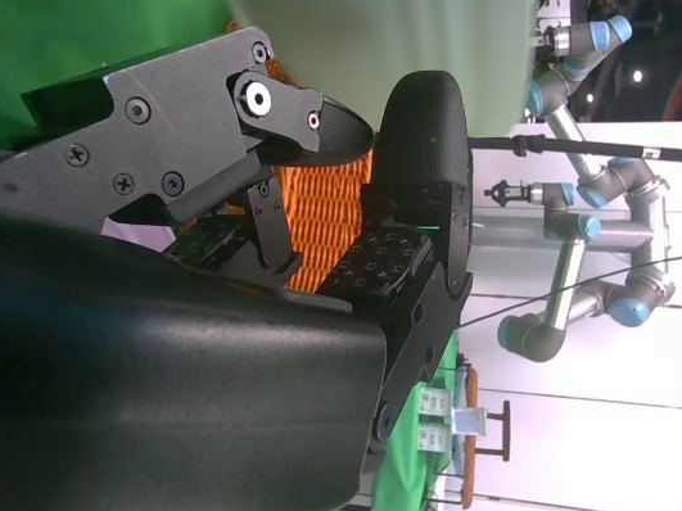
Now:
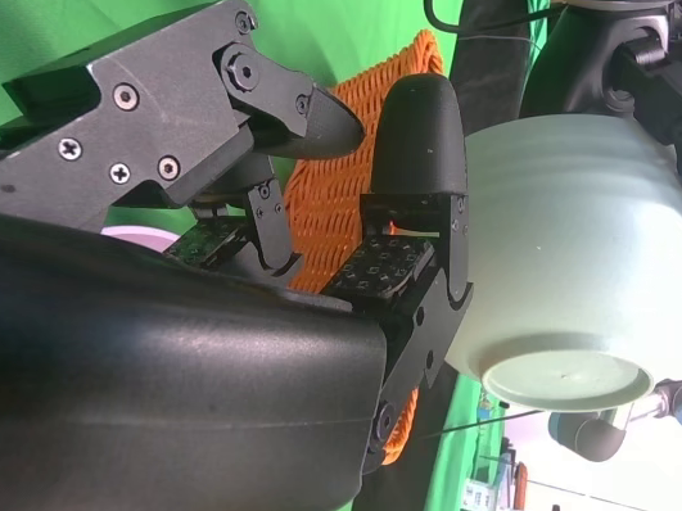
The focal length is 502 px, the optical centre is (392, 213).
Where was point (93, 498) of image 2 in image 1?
on the gripper
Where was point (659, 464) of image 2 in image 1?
[598, 357]
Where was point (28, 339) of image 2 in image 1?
on the gripper
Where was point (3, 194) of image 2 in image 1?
on the gripper
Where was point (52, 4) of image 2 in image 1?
out of view
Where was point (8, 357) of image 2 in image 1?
on the gripper
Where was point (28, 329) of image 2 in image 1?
on the gripper
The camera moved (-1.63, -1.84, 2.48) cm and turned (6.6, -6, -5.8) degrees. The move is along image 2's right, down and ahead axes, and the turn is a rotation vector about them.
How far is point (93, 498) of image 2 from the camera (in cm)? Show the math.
In image 1: it moves with the camera, so can't triangulate
Depth: about 6.1 cm
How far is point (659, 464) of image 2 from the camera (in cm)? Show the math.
In image 1: (598, 357)
Lens distortion: small
With the camera's turn undone = (598, 357) rotated by (-6.6, 6, 5.8) degrees = (653, 457)
Parallax in y = 457 - 464 = -7 px, too small to triangulate
Depth: about 167.4 cm
